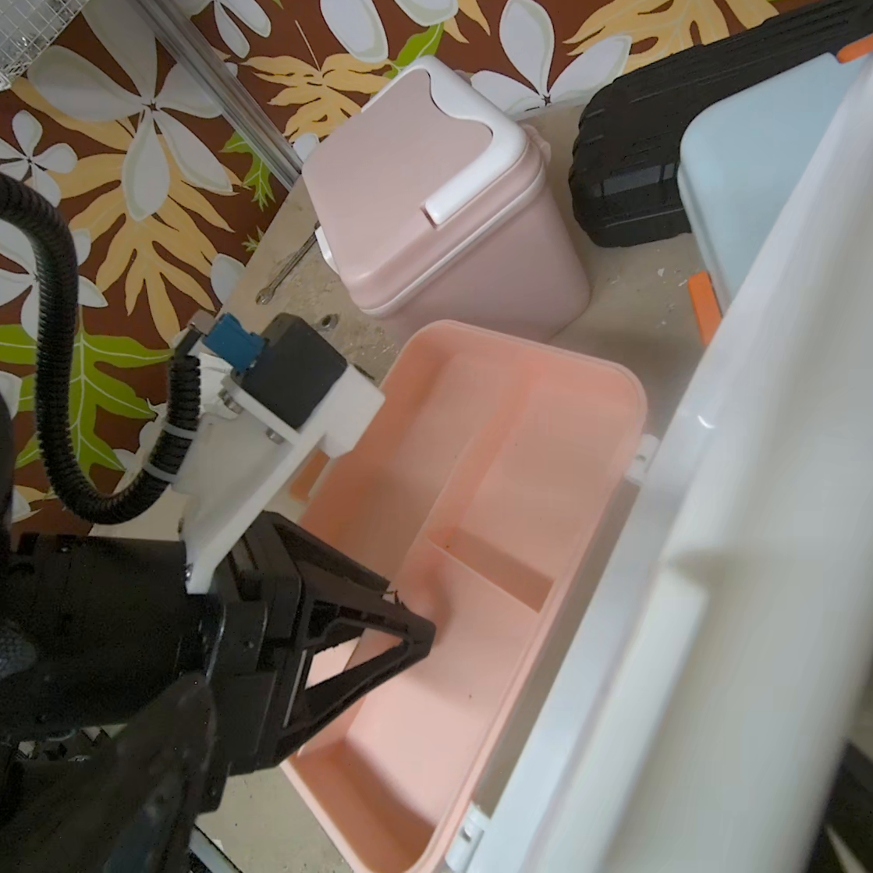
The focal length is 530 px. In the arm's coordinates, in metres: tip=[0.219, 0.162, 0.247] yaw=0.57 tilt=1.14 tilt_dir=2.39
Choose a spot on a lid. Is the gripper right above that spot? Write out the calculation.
Lid: at (398, 175)
Spot straight below the gripper: (605, 743)
Gap right in the image ≈ -0.101 m
Gap up in the image ≈ 0.326 m
Image right, in the arm's axes = (cos(yaw), sin(yaw)) = (cos(0.57), sin(0.57)) = (0.842, 0.540)
Image up, in the arm's axes = (-sin(yaw), cos(yaw)) = (-0.540, 0.842)
Move = gap right × image right + gap up × image up = -0.101 × (0.842, 0.540) + 0.326 × (-0.540, 0.842) = (-0.261, 0.220) m
Target = tip + move = (0.219, 0.162) + (-0.261, 0.220) = (-0.042, 0.382) m
Length of the move = √((-0.261)² + 0.220²) = 0.341 m
Lined up (within 0.02 m)? 0.341 ≥ 0.02, so no
